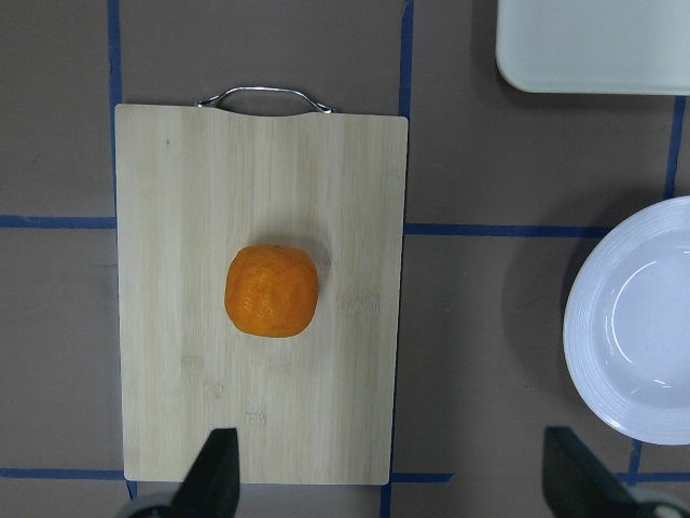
### Would the orange at x=272, y=286 overhang the gripper more than the light wooden cutting board at x=214, y=182 does?
a. no
b. yes
a.

### Standing equally far from each, which of the orange at x=272, y=286 or the light wooden cutting board at x=214, y=182 would call for the shorter focal length to fill the shot?
a. the orange
b. the light wooden cutting board
b.

